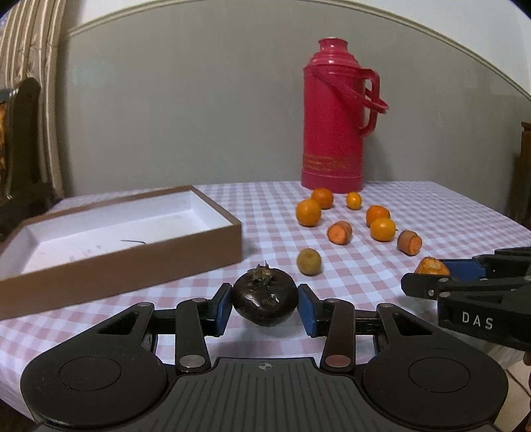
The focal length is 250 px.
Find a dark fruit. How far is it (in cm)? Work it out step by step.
Position in the image: (264, 296)
Opposite edges: (237, 280), (293, 310)
Apparent size = sqrt((293 - 237)^2 + (310 - 280)^2) = 64 px
True size ≈ 3.7 cm
Depth = focal length * true size / apparent size = 250 * 3.7 / 64 = 14.5 cm
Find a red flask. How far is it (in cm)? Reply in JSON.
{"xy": [338, 98], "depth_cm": 45.0}
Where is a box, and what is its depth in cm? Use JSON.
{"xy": [91, 266], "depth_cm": 18.6}
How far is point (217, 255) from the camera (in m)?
0.257
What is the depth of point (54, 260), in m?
0.254
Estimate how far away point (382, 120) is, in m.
0.624
